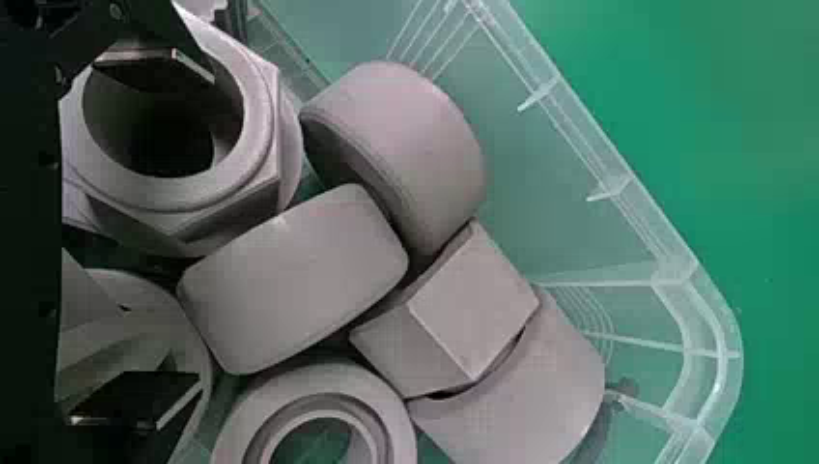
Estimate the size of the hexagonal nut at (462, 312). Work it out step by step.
True span ≈ 8.4 cm
Opposite edges: (389, 380), (512, 266)
Apparent span = sqrt((512 - 389)^2 + (380 - 266)^2) = 168 px
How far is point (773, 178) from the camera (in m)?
0.407
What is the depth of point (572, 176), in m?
0.173
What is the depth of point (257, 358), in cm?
16.3
